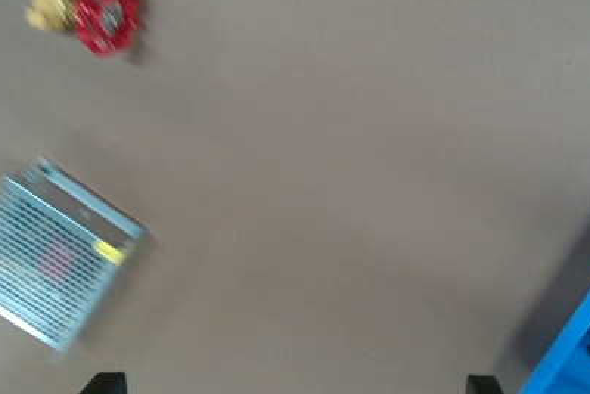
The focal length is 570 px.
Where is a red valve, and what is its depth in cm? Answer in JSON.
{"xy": [106, 5], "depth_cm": 36.4}
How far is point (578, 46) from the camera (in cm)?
37.9
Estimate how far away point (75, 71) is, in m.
0.420
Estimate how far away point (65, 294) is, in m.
0.437
